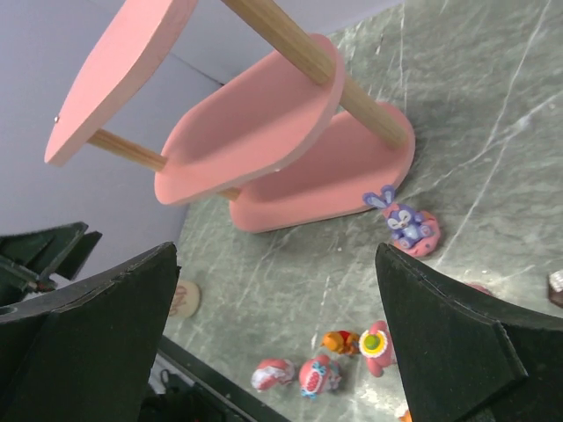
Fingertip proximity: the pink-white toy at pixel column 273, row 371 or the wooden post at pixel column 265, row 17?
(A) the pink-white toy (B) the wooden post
(B)
